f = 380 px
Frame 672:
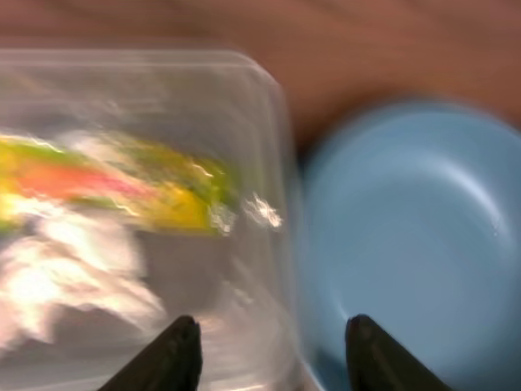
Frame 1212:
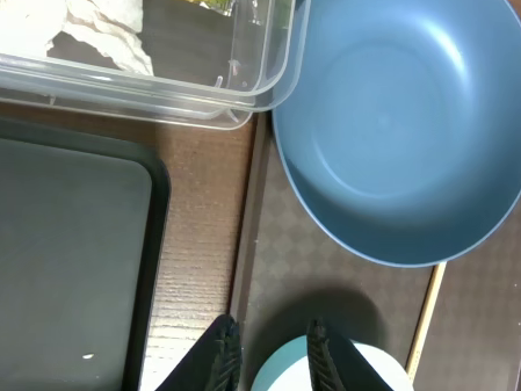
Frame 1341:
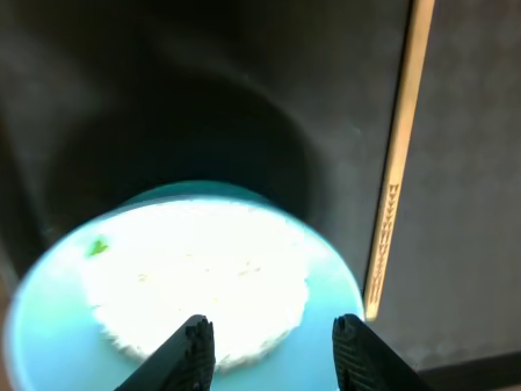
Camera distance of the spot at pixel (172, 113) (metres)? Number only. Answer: 0.145
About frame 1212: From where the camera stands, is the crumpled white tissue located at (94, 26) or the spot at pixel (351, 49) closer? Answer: crumpled white tissue located at (94, 26)
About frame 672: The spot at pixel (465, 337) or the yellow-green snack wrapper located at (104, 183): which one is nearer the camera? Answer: yellow-green snack wrapper located at (104, 183)
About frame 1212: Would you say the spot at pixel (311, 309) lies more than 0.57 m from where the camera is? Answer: no
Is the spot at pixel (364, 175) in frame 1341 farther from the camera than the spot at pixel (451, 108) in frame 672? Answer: no
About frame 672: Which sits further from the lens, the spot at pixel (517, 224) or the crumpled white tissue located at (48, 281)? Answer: spot at pixel (517, 224)
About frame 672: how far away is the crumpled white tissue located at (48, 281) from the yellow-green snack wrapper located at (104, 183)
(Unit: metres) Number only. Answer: 0.060
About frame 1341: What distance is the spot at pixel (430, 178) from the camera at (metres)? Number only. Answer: 0.170
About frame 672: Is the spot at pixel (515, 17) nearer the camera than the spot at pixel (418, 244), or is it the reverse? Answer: spot at pixel (418, 244)
